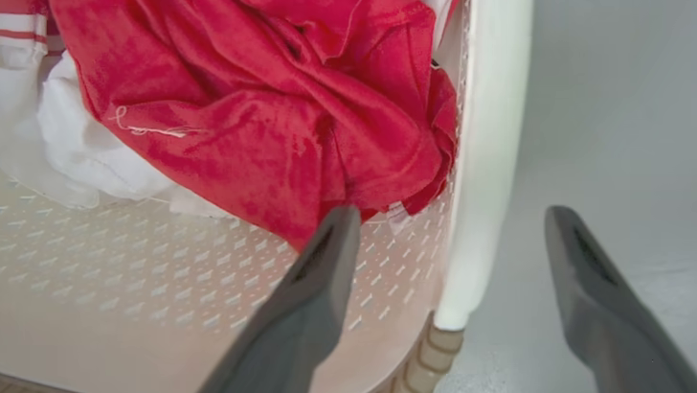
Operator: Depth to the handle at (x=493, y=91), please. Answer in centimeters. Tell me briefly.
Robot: The handle at (x=493, y=91) is at a depth of 9.3 centimeters.
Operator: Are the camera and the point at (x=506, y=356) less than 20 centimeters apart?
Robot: No.
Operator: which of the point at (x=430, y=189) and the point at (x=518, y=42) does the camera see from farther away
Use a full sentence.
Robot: Out of the point at (x=430, y=189) and the point at (x=518, y=42), the one further from the camera is the point at (x=430, y=189).
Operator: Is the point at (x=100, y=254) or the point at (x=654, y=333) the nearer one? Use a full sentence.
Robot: Between the point at (x=100, y=254) and the point at (x=654, y=333), the one that comes first in depth is the point at (x=654, y=333).
